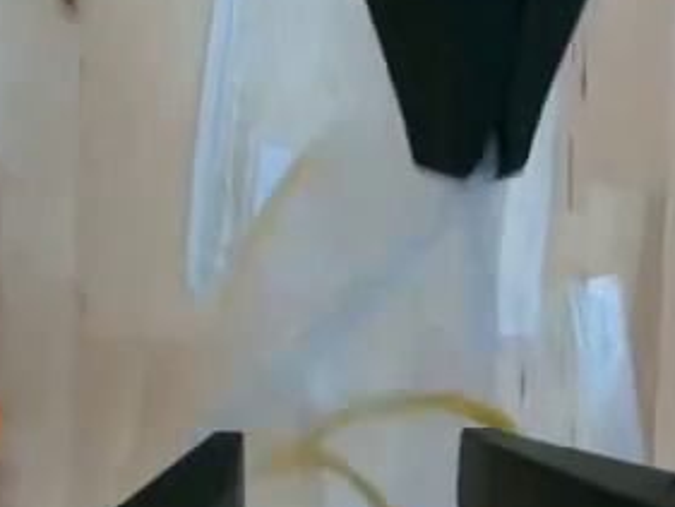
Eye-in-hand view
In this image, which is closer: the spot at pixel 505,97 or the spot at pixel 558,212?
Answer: spot at pixel 505,97
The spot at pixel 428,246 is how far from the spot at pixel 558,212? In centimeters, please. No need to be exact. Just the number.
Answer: 7
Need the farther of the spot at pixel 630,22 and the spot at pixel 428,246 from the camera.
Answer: spot at pixel 630,22
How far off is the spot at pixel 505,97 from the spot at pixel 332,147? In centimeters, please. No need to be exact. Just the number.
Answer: 21
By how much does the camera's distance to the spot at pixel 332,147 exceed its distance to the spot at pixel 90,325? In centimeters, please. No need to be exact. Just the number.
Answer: 4
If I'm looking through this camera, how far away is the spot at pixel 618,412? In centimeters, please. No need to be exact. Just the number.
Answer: 36
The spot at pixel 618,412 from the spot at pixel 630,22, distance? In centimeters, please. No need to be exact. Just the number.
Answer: 17
